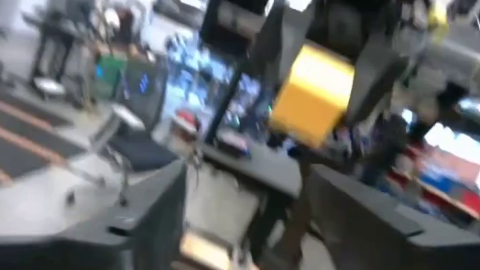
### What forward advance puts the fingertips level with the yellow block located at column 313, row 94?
4.6 cm

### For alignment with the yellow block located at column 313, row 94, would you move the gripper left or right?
right

